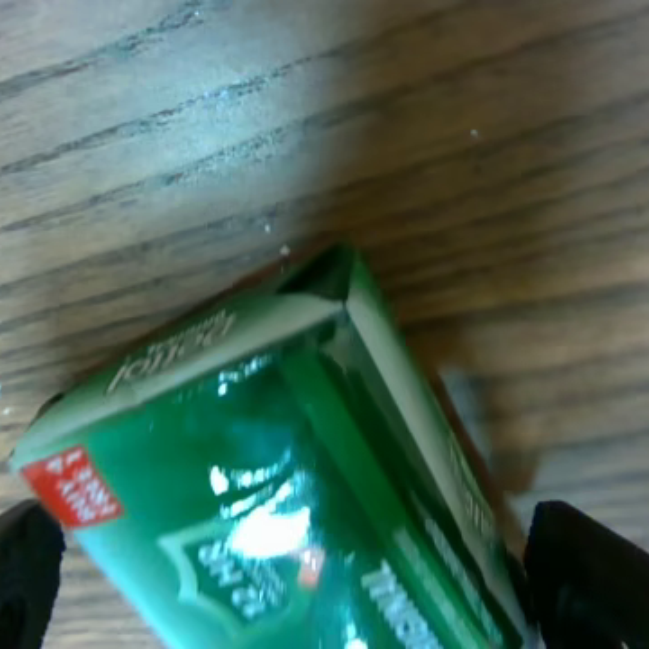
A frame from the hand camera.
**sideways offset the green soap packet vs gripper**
Left by 0.004 meters

